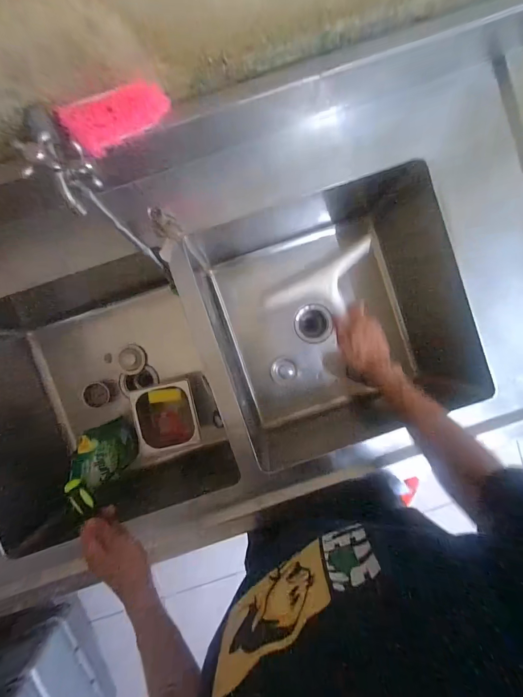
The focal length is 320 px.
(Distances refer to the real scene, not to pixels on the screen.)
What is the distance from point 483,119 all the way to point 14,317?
3.737ft

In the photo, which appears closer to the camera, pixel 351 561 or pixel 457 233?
pixel 351 561

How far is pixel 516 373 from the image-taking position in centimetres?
65.1

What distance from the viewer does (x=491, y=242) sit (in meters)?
0.61

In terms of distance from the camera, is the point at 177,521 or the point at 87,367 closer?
the point at 177,521

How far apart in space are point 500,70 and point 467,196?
0.22 m

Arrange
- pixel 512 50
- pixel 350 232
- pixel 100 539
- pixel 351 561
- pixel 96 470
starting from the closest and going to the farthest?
pixel 351 561, pixel 100 539, pixel 512 50, pixel 96 470, pixel 350 232

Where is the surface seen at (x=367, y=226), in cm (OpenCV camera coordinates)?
(30.0, -34.3, 90.3)

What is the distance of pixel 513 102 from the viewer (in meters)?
0.60

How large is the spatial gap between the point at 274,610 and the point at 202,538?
441mm

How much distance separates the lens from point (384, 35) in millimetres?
512

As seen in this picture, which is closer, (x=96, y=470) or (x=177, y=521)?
(x=177, y=521)

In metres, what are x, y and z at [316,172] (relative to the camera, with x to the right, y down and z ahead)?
(0.141, -0.450, 0.815)

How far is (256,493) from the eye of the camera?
2.255 feet

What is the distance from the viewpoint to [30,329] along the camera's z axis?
0.87m

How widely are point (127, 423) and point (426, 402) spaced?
0.74m

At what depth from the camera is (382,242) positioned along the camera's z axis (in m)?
0.88

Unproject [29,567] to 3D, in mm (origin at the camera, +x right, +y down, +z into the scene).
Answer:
(-520, 491, 717)

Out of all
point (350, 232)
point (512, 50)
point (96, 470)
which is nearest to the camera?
point (512, 50)

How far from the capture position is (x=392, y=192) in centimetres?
76.1

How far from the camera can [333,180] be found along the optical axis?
32.09 inches

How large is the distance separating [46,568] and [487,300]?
112.0 centimetres

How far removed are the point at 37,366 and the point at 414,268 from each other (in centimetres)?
103.0
